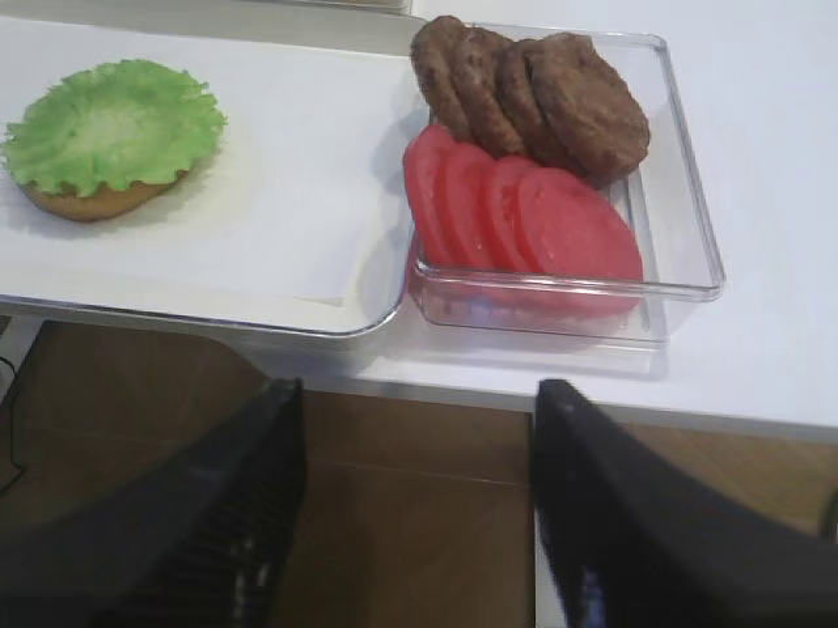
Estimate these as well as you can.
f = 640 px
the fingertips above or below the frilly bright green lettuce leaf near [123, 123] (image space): below
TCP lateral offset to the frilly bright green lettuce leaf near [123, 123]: left: 16.5 cm
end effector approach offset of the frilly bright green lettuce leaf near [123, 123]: 26.7 cm
